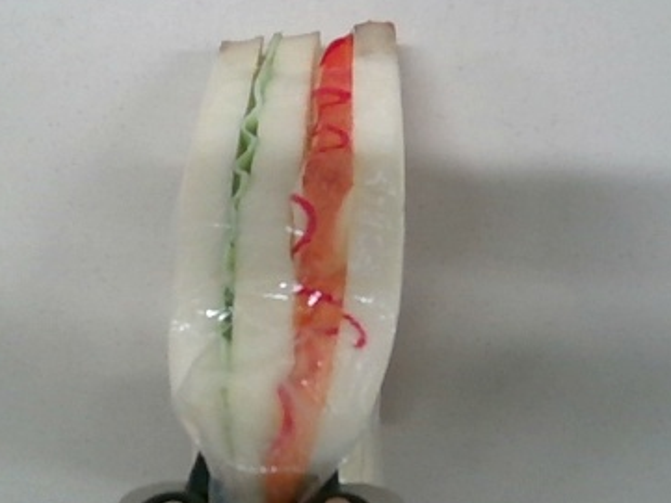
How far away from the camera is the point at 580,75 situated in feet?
0.692

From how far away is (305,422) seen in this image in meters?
0.139

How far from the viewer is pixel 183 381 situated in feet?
0.480

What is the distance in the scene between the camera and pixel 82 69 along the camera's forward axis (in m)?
0.213

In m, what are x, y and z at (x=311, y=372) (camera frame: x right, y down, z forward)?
(-0.005, 0.024, 0.142)

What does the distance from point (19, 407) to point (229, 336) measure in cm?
13.2

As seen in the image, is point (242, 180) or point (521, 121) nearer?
point (242, 180)

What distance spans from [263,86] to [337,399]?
8.3 centimetres

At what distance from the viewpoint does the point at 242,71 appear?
186mm

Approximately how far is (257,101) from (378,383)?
0.251 feet

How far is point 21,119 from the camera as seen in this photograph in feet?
0.711

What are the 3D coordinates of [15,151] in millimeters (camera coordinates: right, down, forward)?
(-99, -31, 220)

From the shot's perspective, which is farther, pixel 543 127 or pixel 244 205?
pixel 543 127

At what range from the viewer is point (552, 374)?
0.776ft

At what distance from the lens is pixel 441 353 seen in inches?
9.26

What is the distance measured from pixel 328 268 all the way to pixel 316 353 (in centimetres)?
1.8

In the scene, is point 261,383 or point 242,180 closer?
point 261,383

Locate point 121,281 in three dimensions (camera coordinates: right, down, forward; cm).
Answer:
(-6.8, 0.9, 23.0)

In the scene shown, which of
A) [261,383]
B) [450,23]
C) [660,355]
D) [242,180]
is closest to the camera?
[261,383]

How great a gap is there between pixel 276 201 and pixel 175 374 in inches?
1.69

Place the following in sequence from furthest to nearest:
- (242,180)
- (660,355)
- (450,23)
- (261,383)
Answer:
1. (660,355)
2. (450,23)
3. (242,180)
4. (261,383)

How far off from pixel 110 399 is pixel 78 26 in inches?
4.74

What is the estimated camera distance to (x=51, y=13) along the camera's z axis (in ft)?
0.684
